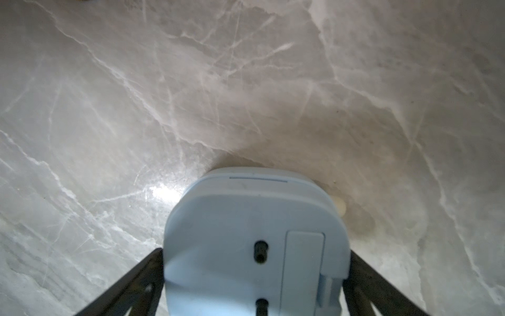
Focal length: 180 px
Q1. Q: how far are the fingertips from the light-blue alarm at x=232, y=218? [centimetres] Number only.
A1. 3.2

